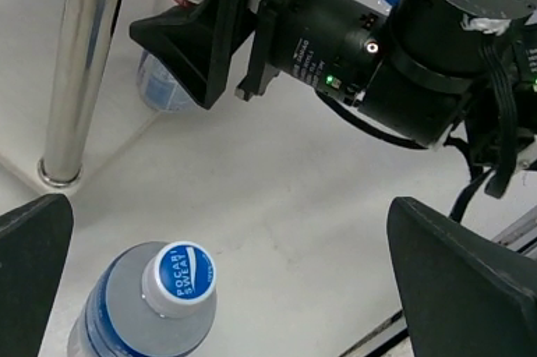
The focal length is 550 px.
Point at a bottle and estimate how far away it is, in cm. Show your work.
Pixel: (133, 327)
Endpoints: (96, 284), (194, 349)
Size in pixels = √((194 − 96)² + (349 − 284)²) = 118 px
Actual size ≈ 5.8 cm
Distance from the camera = focal length × actual size / size in pixels = 550 × 5.8 / 118 = 27.0 cm
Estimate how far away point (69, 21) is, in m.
0.24
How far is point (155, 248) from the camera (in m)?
0.27
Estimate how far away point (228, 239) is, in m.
0.48
